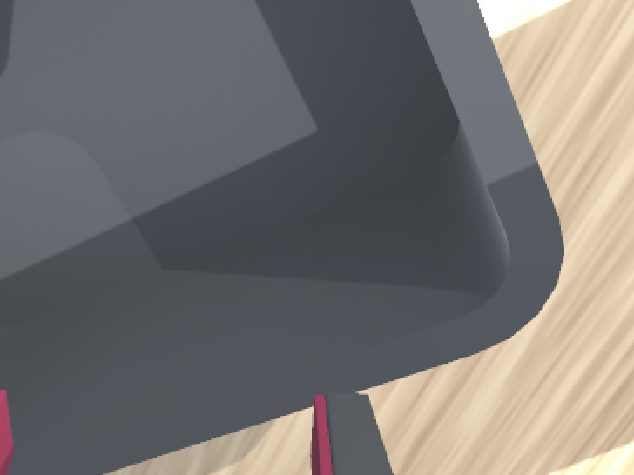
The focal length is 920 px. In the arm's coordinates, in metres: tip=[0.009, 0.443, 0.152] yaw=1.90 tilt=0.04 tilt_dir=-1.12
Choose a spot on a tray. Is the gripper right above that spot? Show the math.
Tray: pixel (105, 152)
Going straight down, the gripper lands at: (202, 185)
Offset right in the image ≈ -0.017 m
Offset up in the image ≈ 0.006 m
Image right, in the arm's axes = (cos(yaw), sin(yaw)) = (cos(1.90), sin(1.90)) = (-0.323, 0.946)
Image up, in the arm's axes = (-sin(yaw), cos(yaw)) = (-0.946, -0.323)
Move = offset right × image right + offset up × image up = -0.017 × (-0.323, 0.946) + 0.006 × (-0.946, -0.323) = (0.000, -0.018) m
Target = tip + move = (0.009, 0.443) + (0.000, -0.018) = (0.009, 0.425) m
Distance to move = √(0.000² + (-0.018)²) = 0.018 m
Lined up (within 0.02 m)? 0.018 < 0.02, so yes
